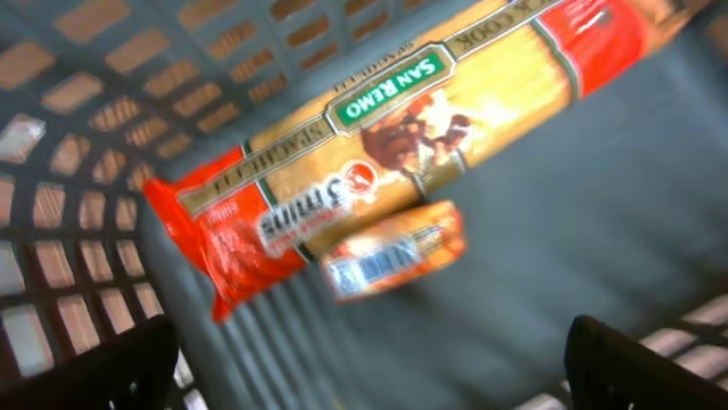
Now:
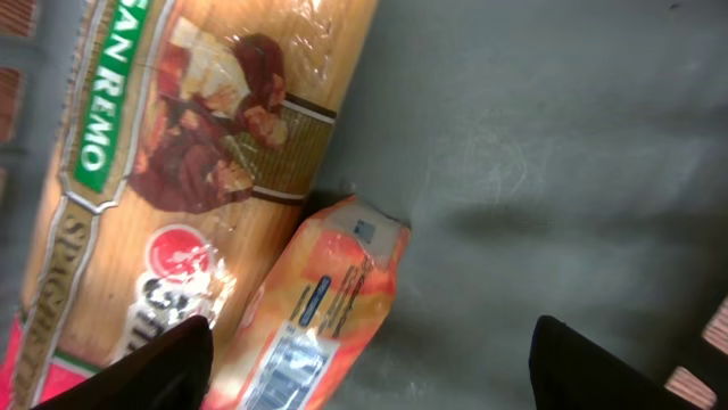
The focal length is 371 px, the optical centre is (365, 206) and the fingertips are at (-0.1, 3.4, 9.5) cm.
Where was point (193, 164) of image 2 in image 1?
[398, 145]
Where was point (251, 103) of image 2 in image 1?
[442, 140]
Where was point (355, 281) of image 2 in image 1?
[447, 237]
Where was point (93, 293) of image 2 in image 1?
[304, 165]
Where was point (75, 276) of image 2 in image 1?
[299, 152]
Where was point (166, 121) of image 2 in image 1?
[401, 120]
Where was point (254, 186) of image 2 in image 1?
[415, 173]
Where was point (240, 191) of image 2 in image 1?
[408, 172]
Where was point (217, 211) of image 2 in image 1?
[391, 172]
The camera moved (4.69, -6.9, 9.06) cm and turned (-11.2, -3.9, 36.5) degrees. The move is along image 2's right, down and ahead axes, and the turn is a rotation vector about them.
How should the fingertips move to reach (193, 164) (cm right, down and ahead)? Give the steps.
In image 1: (398, 145)
Lens distortion: small
Without the rotation = (398, 145) rotated by (11.2, 3.9, -36.5) degrees = (356, 55)
Parallax in x = 356 − 193 = 163 px
Pixels from centre = 356 − 365 = -9 px
Depth = (focal length × move right − pixels from centre × move ahead) / parallax = (371 × 4.69 − (-9) × 9.06) / 163 = (1739.99 − (-81.54)) / 163 = 1821.53 / 163 = 11.2 cm
Right of the camera = (x − centre x) × depth / focal length = (193 − 365) × 11.2 / 371 = -5.2 cm
Down from the camera = (y − centre y) × depth / focal length = (164 − 206) × 11.2 / 371 = -1.3 cm
From the fingertips = (right, down, depth) − fingertips = (-5.2, -1.3, 11.2) − (-0.1, 3.4, 9.5) = (-5.1, -4.7, 1.7) cm
Is that point where the fingertips would close? no
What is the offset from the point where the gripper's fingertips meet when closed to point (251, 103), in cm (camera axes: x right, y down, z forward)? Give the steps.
In image 1: (442, 140)
Lens distortion: small
Without the rotation = (442, 140) rotated by (11.2, 3.9, -36.5) degrees = (390, 20)
Parallax in x = 390 − 251 = 139 px
Pixels from centre = 390 − 365 = 25 px
Depth = (focal length × move right − pixels from centre × move ahead) / parallax = (371 × 4.69 − 25 × 9.06) / 139 = (1739.99 − 226.5) / 139 = 1513.49 / 139 = 10.9 cm
Right of the camera = (x − centre x) × depth / focal length = (251 − 365) × 10.9 / 371 = -3.3 cm
Down from the camera = (y − centre y) × depth / focal length = (103 − 206) × 10.9 / 371 = -3.0 cm
From the fingertips = (right, down, depth) − fingertips = (-3.3, -3.0, 10.9) − (-0.1, 3.4, 9.5) = (-3.2, -6.4, 1.4) cm
Is that point where the fingertips would close? no
